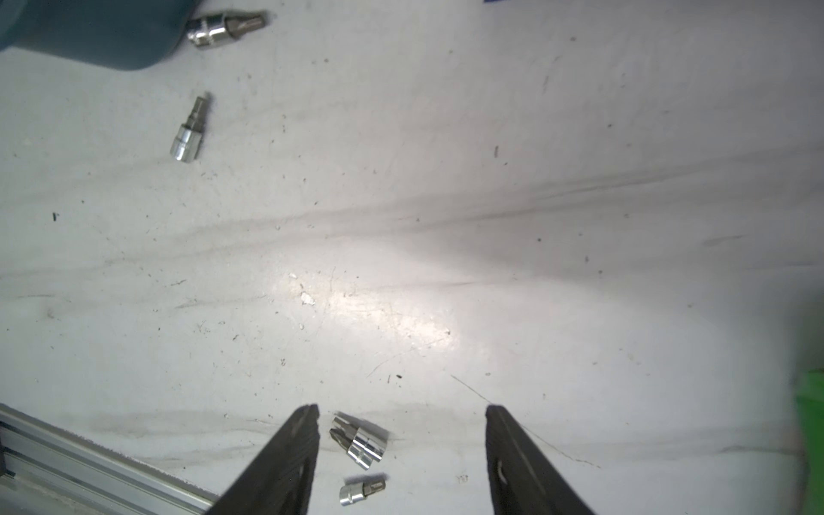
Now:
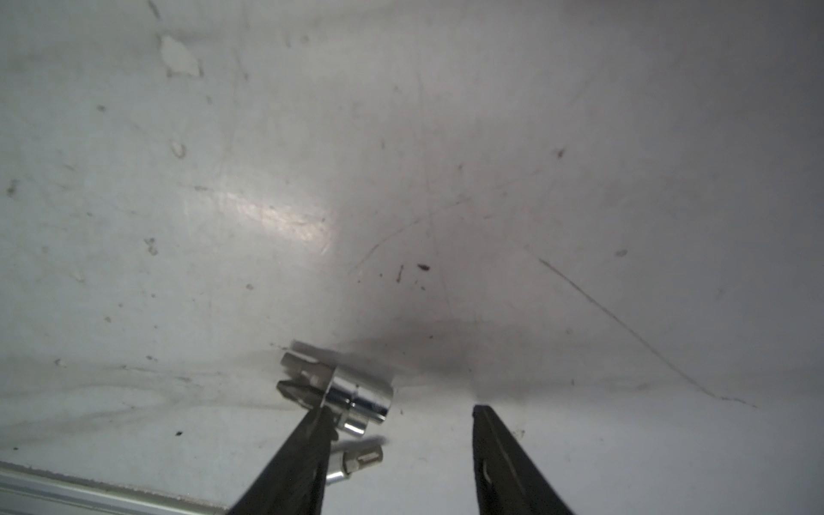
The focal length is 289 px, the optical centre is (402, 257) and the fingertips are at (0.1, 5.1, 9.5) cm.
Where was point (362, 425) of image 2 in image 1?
[369, 461]
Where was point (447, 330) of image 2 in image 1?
[414, 408]
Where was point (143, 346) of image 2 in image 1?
[268, 409]
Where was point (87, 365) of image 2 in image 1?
[238, 418]
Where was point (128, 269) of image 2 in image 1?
[270, 371]
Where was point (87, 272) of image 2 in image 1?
[253, 372]
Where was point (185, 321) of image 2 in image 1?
[290, 397]
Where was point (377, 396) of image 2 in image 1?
[378, 444]
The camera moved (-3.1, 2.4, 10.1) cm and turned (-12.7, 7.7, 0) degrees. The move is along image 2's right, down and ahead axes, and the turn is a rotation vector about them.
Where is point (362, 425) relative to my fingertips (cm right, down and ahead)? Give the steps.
In image 1: (369, 461)
Lens distortion: small, but non-square pixels can throw off triangulation
Estimated depth ≈ 9.9 cm
Right of the camera ≈ -1.4 cm
Down from the camera ≈ 5.4 cm
From the fingertips = (right, down, depth) − fingertips = (-1.4, 5.4, 9.9) − (0.1, 5.1, 9.5) = (-1.5, 0.3, 0.4) cm
Is that point where the fingertips would close? yes
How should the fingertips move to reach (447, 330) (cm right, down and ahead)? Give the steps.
In image 1: (414, 408)
Lens distortion: small
Corrected for the turn = (414, 408) rotated by (12.7, -7.7, 0) degrees = (376, 334)
Disparity in x = 376 − 447 = -71 px
Pixels from centre = 376 − 402 = -26 px
Depth = (focal length × move right − pixels from centre × move ahead) ÷ disparity = (289 × (-3.1) − (-26) × 10.1) ÷ (-71) = (-895.9 − (-262.6)) ÷ (-71) = -633.3 ÷ (-71) = 8.9 cm
Right of the camera ≈ 1.4 cm
Down from the camera ≈ 2.1 cm
From the fingertips = (right, down, depth) − fingertips = (1.4, 2.1, 8.9) − (0.1, 5.1, 9.5) = (1.3, -3.0, -0.6) cm
Is that point where the fingertips would close? no
